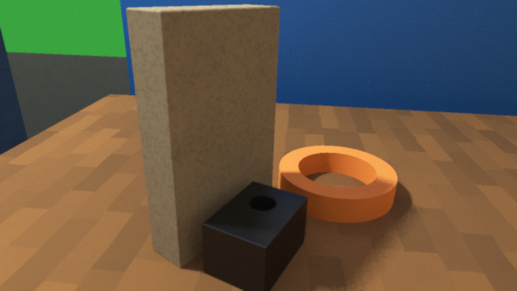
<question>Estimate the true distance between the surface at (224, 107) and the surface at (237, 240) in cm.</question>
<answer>9.0 centimeters</answer>
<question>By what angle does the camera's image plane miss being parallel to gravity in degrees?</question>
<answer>23 deg</answer>
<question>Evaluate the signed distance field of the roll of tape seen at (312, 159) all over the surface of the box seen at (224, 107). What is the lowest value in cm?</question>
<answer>1.5 centimeters</answer>
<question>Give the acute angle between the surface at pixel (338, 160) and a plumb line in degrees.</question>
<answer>0 deg</answer>
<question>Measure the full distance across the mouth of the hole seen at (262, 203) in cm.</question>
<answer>2.0 centimeters</answer>
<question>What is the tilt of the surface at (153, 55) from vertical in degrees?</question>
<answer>0 deg</answer>
